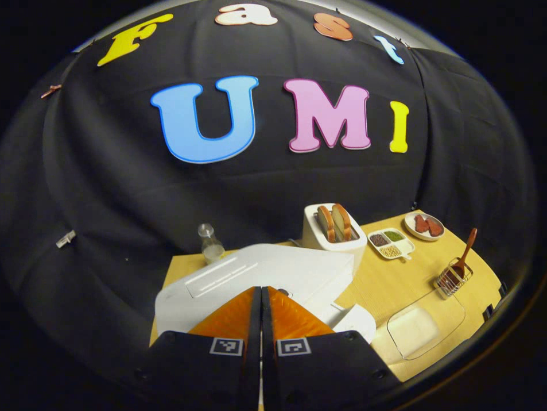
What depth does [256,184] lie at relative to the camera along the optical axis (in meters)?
0.580

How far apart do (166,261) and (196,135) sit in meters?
0.536

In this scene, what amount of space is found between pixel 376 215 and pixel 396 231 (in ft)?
0.733

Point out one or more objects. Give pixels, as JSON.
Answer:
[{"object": "white rice cooker", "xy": [258, 275]}, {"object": "wooden spoon", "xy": [464, 252]}, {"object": "chopstick holder", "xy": [452, 279]}]

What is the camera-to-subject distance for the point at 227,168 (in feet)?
1.734

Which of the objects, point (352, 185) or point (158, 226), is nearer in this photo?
point (158, 226)

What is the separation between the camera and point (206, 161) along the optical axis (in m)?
0.501

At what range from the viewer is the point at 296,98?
19.26 inches

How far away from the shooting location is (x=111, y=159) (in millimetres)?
387

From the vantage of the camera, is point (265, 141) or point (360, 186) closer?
point (265, 141)

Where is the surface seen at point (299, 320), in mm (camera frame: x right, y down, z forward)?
(18, 78, 90)

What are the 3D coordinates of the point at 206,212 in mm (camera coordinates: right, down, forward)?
(-219, 27, 570)

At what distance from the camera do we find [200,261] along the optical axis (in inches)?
23.22

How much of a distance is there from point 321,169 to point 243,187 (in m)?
0.281

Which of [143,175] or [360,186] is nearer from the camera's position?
[143,175]

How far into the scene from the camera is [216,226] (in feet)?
1.976

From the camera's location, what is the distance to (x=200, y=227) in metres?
0.427

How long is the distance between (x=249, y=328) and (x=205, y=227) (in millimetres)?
380
